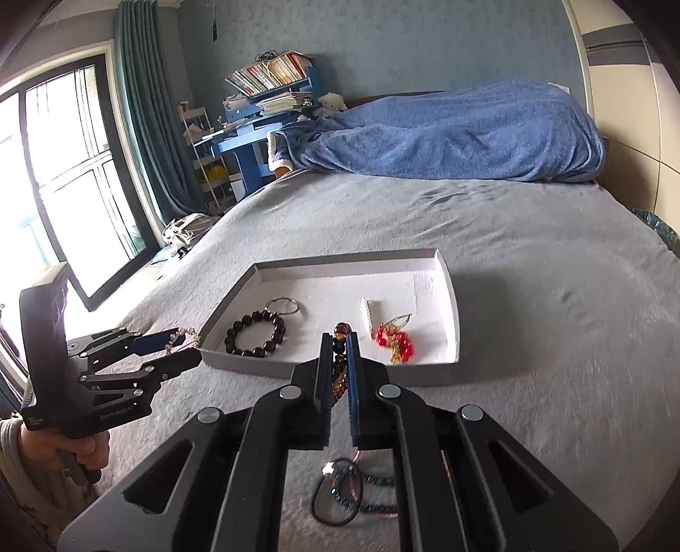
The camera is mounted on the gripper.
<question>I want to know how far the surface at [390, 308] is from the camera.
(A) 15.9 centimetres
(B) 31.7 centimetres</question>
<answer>B</answer>
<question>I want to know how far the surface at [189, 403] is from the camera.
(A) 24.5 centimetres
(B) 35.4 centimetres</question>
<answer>A</answer>
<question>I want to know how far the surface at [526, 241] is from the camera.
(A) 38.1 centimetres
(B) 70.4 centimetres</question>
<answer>A</answer>
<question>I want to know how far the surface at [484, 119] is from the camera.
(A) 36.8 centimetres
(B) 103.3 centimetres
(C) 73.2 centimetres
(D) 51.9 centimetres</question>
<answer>C</answer>
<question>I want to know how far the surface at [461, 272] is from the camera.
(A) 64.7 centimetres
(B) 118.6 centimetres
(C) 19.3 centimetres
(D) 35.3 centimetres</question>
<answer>D</answer>
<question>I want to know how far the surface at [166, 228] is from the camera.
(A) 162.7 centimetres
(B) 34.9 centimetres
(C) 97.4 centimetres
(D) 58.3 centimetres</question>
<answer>A</answer>
